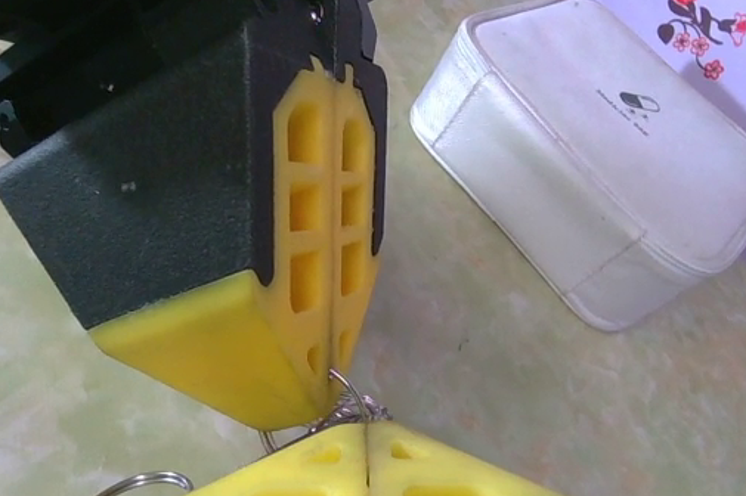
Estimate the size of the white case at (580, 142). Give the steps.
Actual size: about 24.3 cm
Opposite edges: (462, 25), (711, 273)
Size in pixels = sqrt((711 - 462)^2 + (273 - 25)^2) = 351 px
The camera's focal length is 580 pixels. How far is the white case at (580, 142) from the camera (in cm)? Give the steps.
Distance = focal length * actual size / size in pixels = 580 * 24.3 / 351 = 40.2 cm
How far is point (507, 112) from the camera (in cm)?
40.7
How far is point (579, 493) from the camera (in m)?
0.347
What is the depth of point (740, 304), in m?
0.522
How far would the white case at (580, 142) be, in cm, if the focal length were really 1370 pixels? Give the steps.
Distance = focal length * actual size / size in pixels = 1370 * 24.3 / 351 = 94.8 cm
